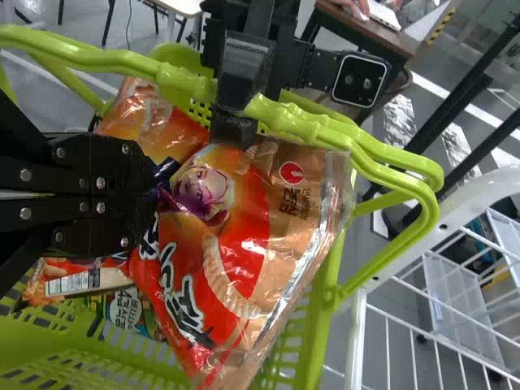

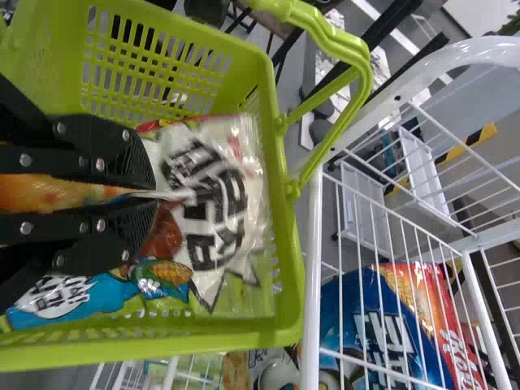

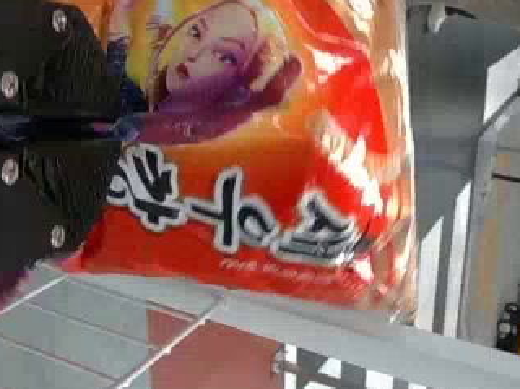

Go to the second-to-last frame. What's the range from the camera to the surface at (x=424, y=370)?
Approximately 29.9 cm

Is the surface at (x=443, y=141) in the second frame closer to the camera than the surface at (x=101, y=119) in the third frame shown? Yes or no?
No

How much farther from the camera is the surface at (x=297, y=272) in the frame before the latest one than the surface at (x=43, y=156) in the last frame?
12.6 cm

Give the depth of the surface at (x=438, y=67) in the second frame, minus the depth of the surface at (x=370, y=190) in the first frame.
-180.8 cm

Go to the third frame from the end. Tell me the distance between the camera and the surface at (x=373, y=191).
Approximately 204.3 cm

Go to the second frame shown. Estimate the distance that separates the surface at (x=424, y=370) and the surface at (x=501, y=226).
Approximately 21.5 cm

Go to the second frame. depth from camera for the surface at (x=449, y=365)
Approximately 31.3 cm

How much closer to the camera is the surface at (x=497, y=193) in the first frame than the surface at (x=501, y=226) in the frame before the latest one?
20.4 cm

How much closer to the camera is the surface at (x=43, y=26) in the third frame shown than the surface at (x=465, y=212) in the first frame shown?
6.7 cm

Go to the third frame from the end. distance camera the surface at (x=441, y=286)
Approximately 167.2 cm

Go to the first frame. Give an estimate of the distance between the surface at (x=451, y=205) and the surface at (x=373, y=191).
Approximately 192.2 cm

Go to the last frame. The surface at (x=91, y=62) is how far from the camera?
Approximately 15.7 cm

